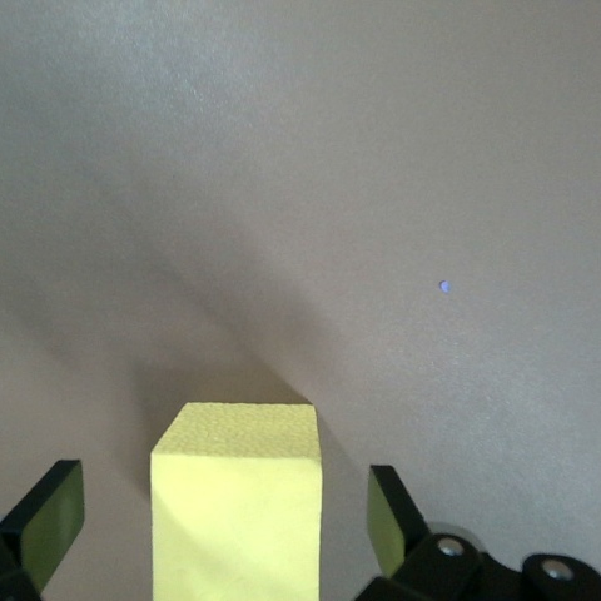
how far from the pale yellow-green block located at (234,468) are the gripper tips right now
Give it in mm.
7 millimeters
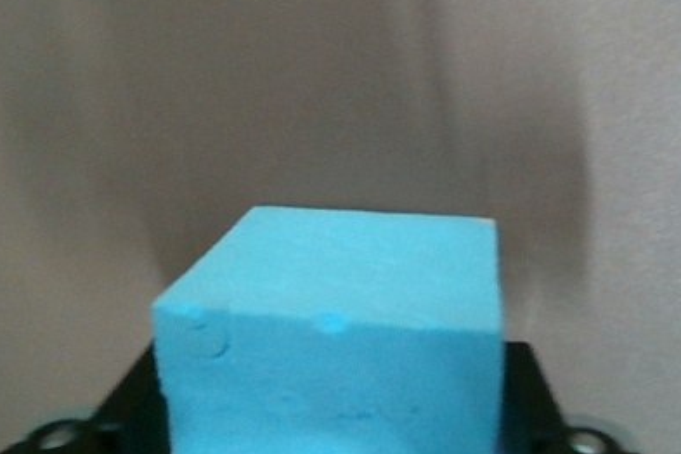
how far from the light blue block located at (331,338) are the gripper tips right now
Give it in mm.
53 millimeters
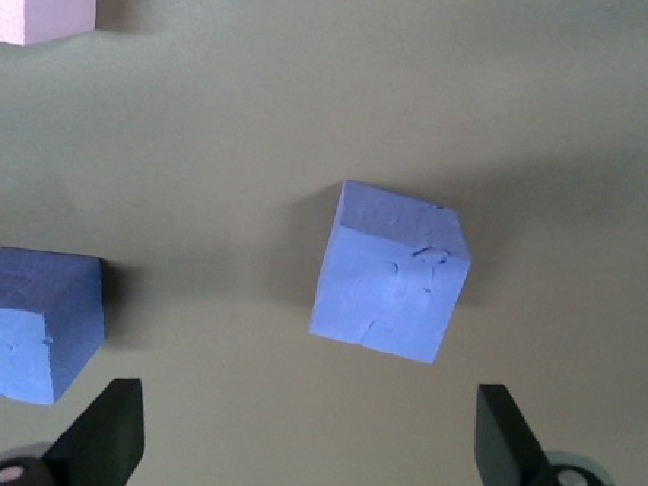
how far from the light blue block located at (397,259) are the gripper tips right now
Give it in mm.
99 millimeters
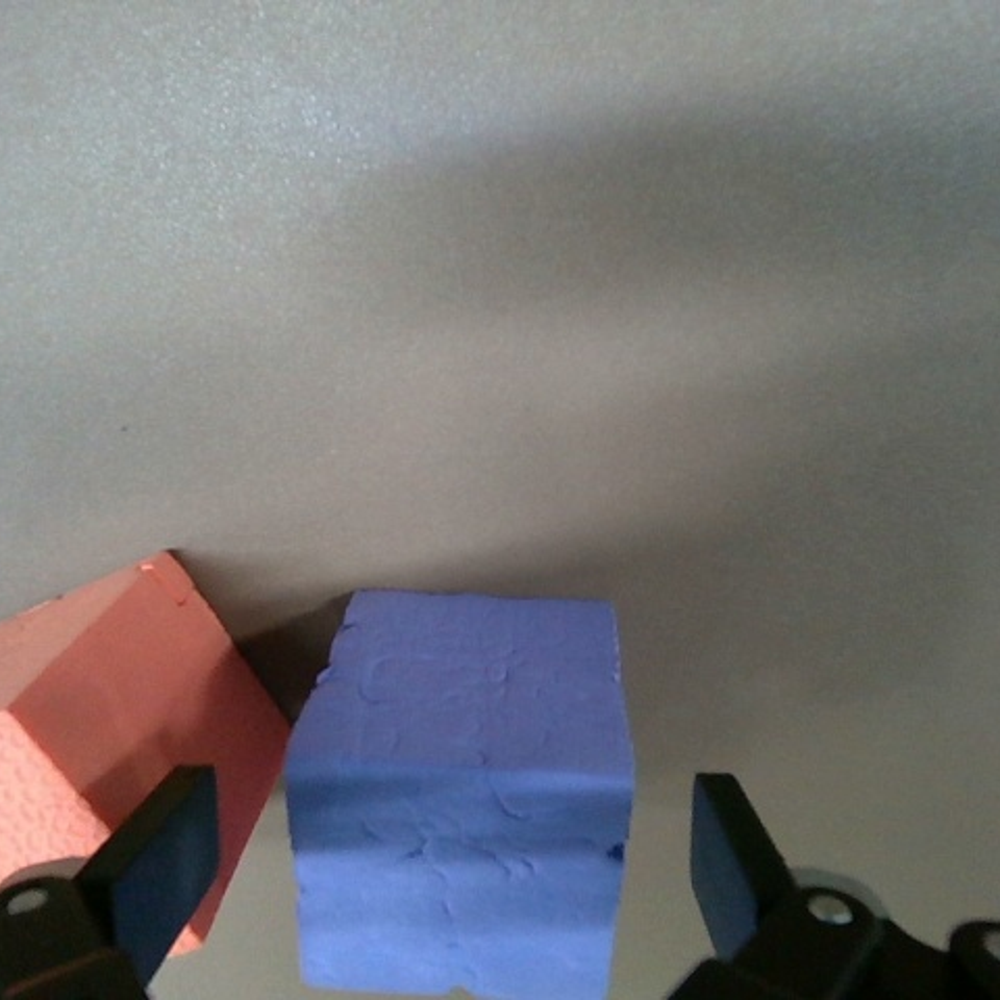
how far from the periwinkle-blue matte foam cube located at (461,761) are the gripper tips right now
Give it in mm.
32 millimeters
